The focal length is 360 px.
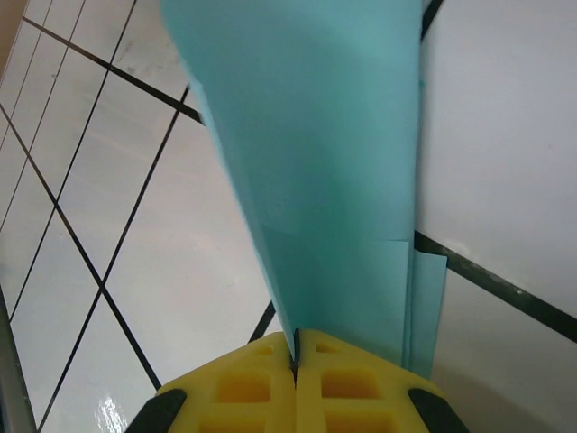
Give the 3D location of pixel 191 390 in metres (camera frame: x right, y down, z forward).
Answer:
(-0.017, 0.030, 0.063)

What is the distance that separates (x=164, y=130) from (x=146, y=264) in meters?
0.065

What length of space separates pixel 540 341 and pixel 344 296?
1.69 inches

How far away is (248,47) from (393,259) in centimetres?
8.8

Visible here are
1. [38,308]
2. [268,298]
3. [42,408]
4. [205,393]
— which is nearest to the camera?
[205,393]

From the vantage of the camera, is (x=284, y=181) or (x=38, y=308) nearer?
(x=284, y=181)

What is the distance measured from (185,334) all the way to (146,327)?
0.089ft

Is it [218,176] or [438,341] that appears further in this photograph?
[218,176]

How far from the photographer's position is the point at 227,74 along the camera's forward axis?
0.127 meters

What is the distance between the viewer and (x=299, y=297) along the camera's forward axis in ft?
0.326

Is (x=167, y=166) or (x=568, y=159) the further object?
(x=167, y=166)

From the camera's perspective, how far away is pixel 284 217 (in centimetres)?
10.6

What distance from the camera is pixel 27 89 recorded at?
0.348 m

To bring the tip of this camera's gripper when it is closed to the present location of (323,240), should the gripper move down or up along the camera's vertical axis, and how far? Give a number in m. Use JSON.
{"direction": "up", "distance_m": 0.029}

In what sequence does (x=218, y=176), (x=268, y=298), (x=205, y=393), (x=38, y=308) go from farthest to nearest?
(x=38, y=308) → (x=218, y=176) → (x=268, y=298) → (x=205, y=393)

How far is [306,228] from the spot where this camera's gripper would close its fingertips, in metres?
0.034

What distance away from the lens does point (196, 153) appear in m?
0.151

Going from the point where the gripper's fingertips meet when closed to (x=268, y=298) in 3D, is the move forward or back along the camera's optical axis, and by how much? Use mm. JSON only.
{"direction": "forward", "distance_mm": 21}

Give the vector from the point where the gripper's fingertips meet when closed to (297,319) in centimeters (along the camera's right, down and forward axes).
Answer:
(0.0, -0.7, 0.5)

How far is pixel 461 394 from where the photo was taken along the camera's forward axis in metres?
0.076

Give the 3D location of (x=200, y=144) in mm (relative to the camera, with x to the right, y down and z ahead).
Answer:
(-37, -32, 151)

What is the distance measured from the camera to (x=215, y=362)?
0.074 m

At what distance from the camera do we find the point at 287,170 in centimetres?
10.9

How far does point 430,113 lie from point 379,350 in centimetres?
6.1

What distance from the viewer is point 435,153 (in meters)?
0.089

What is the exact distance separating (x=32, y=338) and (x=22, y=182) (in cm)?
14.7

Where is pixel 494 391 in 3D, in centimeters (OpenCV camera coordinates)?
(4.3, 3.5, 7.3)
